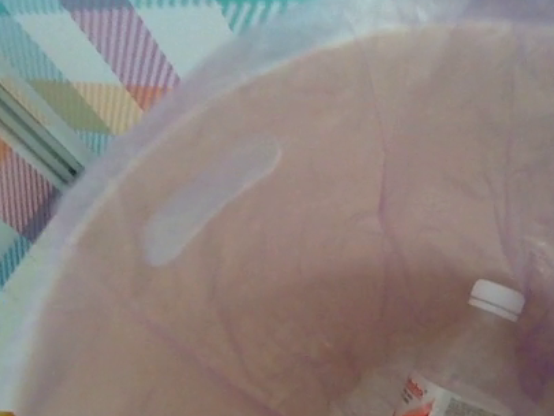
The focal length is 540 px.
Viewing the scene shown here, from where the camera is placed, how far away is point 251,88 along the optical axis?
243 mm

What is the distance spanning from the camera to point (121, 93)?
22.36 inches

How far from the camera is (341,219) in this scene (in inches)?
12.22

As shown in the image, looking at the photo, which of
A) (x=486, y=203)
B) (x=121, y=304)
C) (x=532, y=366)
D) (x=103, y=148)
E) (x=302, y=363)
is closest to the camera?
(x=121, y=304)

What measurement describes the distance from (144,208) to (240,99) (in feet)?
0.216

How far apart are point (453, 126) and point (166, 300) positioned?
159 millimetres

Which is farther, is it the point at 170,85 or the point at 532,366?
the point at 170,85

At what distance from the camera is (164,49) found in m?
0.469

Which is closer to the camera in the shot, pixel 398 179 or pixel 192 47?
pixel 398 179

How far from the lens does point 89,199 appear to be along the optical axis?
23.6 cm

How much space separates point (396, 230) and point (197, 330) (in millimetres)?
129

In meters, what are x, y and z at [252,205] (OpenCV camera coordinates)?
(-0.013, -0.001, 0.284)

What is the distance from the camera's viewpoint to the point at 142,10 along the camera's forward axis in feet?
1.437

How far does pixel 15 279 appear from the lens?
69.7cm

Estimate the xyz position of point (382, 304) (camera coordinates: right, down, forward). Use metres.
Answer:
(0.075, 0.068, 0.377)

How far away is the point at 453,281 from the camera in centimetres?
35.4

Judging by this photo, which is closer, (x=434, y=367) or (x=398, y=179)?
(x=398, y=179)

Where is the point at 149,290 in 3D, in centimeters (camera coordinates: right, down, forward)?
(-6.0, 3.9, 25.4)

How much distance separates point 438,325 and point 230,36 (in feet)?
0.869

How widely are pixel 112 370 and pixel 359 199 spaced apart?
15.6 cm

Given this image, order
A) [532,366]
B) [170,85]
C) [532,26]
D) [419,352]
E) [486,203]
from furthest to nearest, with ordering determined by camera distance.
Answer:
1. [170,85]
2. [419,352]
3. [532,366]
4. [486,203]
5. [532,26]

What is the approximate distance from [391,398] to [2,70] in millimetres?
574

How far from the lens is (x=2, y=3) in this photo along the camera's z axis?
1.720ft
